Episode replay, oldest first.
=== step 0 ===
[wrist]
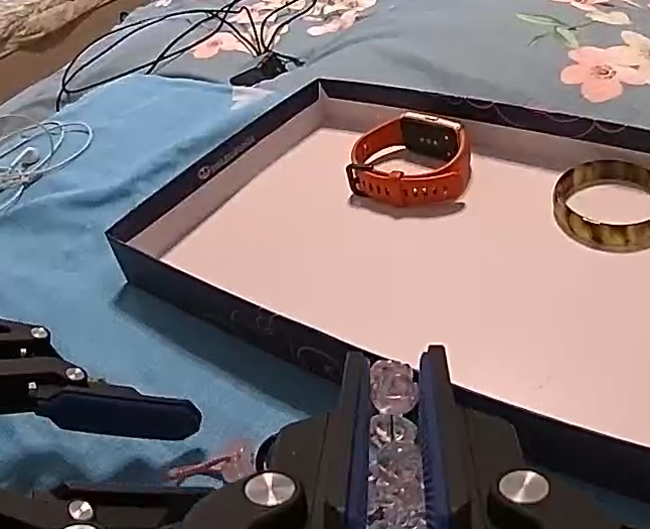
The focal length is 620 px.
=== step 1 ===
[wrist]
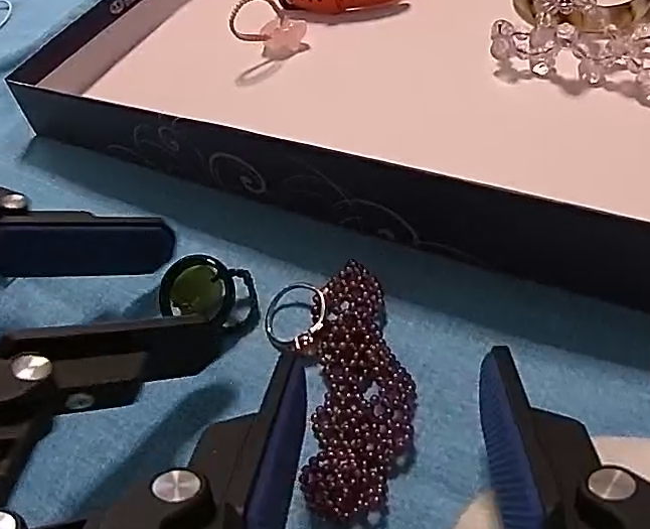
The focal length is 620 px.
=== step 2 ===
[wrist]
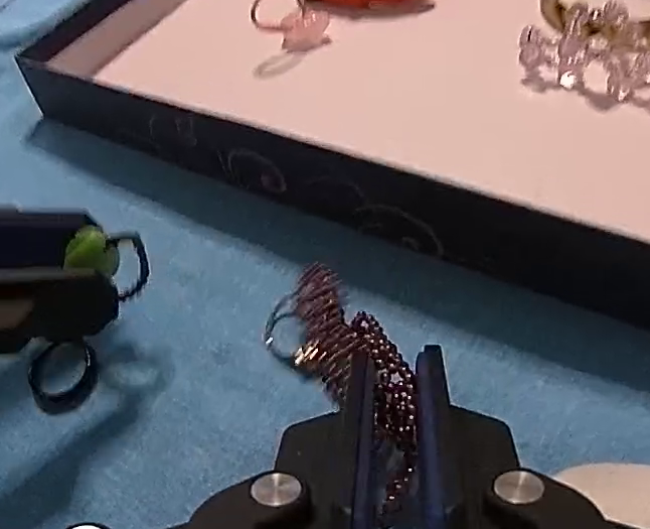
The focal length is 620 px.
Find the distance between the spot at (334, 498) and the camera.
3.3 inches
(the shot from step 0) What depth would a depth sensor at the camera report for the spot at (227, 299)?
10.0 inches
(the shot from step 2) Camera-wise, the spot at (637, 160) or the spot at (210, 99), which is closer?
the spot at (637, 160)
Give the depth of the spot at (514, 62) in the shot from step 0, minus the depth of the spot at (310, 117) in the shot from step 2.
12.7 inches
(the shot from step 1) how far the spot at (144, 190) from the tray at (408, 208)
4.2 inches
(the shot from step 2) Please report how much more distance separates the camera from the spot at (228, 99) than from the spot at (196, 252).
1.8 inches
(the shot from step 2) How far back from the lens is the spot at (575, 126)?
7.3 inches
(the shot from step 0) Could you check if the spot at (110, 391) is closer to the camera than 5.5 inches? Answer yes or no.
no
